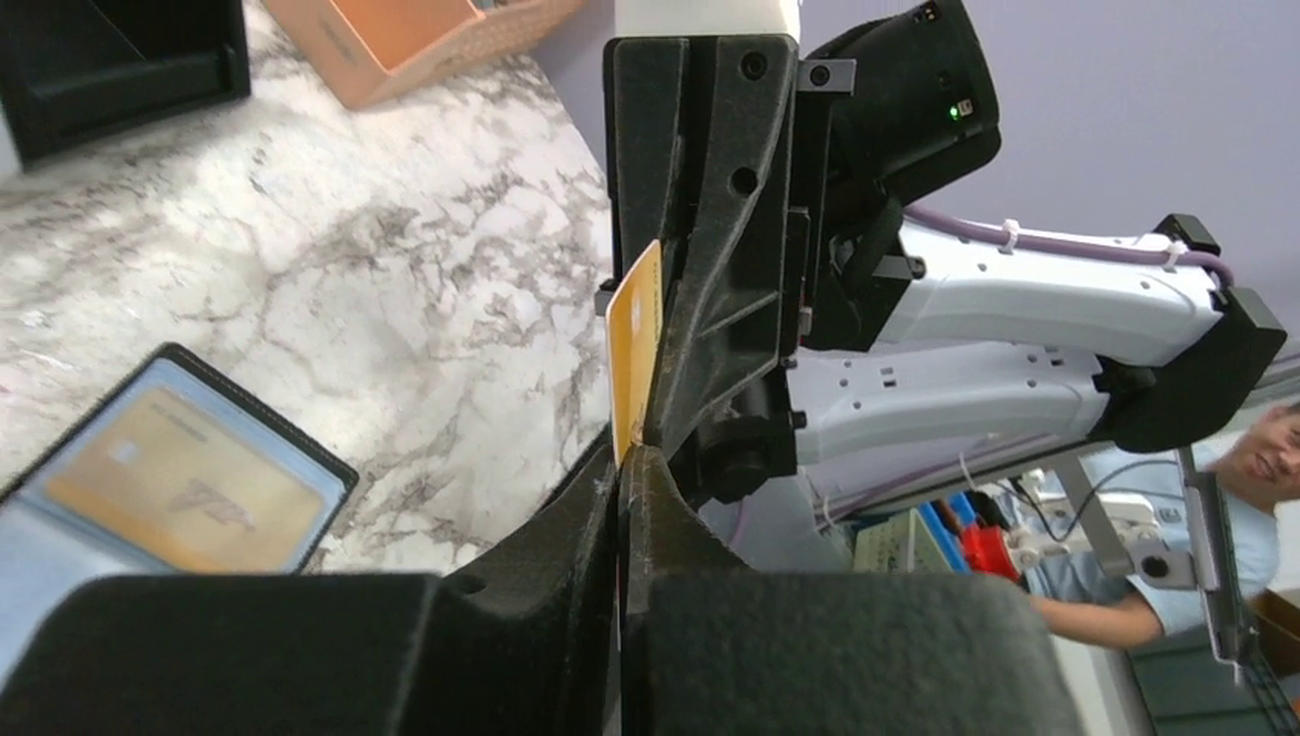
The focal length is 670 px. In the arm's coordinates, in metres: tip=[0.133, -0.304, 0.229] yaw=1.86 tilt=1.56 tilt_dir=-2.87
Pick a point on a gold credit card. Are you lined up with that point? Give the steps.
Gold credit card: at (169, 482)
Where the gripper would land, going straight down: (186, 646)
Offset right in the image ≈ -0.033 m
Offset up in the image ≈ 0.055 m
Image right, in the arm's axes = (cos(yaw), sin(yaw)) = (cos(1.86), sin(1.86)) = (-0.285, 0.958)
Image up, in the arm's axes = (-sin(yaw), cos(yaw)) = (-0.958, -0.285)
Move = offset right · image right + offset up · image up = -0.033 · (-0.285, 0.958) + 0.055 · (-0.958, -0.285) = (-0.043, -0.047) m
New position = tip + move = (0.133, -0.304) + (-0.043, -0.047) = (0.090, -0.351) m
Distance to move = √((-0.043)² + (-0.047)²) = 0.064 m
Lined up (within 0.02 m)? 0.064 ≥ 0.02, so no
